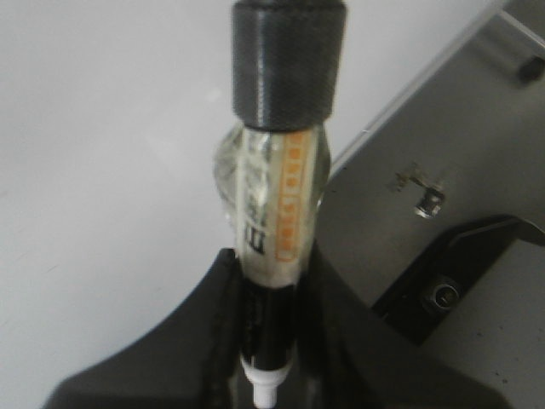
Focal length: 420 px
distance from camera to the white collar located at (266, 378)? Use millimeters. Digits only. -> 108
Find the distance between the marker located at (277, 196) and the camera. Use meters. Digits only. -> 0.083
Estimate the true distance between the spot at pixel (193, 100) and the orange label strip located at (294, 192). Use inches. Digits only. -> 9.2
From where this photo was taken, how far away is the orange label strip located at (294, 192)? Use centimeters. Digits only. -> 8.3
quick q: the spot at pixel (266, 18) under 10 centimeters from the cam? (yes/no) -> Yes.
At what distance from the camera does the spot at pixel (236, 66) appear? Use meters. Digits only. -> 0.077
